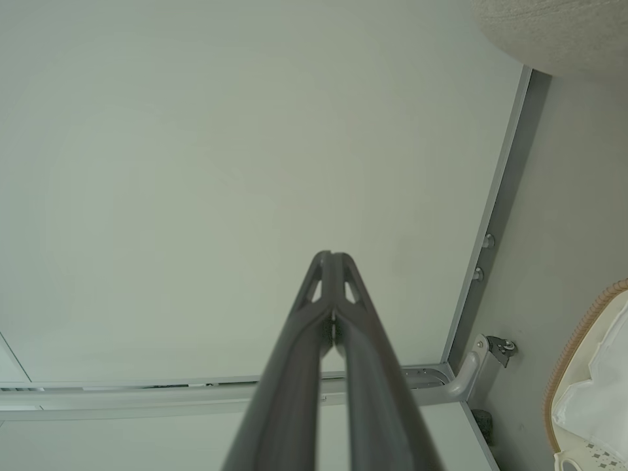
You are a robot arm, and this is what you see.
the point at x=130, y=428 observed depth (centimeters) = 76
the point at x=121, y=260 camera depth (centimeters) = 69
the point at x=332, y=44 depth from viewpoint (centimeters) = 53
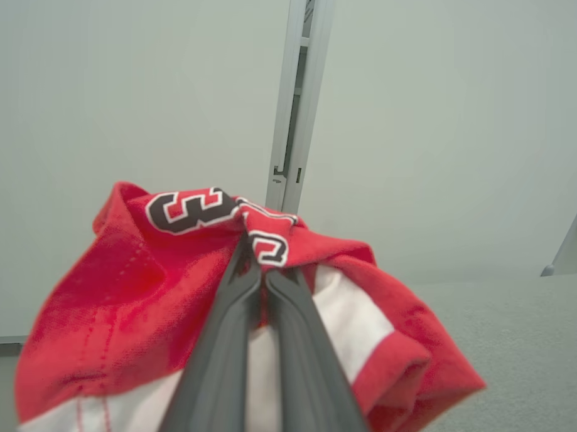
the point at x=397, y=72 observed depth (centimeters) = 66
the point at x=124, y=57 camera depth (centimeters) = 49
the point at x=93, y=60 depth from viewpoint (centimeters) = 48
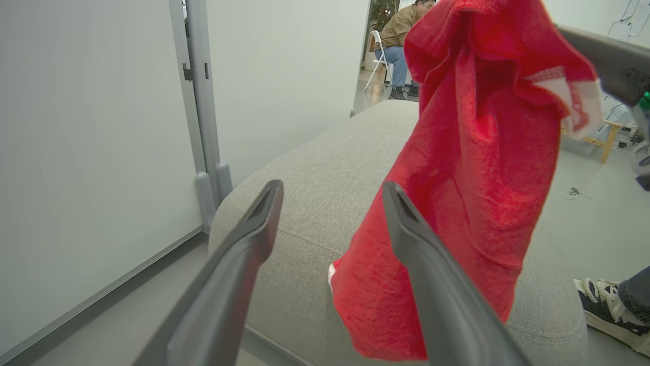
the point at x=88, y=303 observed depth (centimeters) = 47
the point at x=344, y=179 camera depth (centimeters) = 42
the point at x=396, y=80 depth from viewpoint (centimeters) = 300
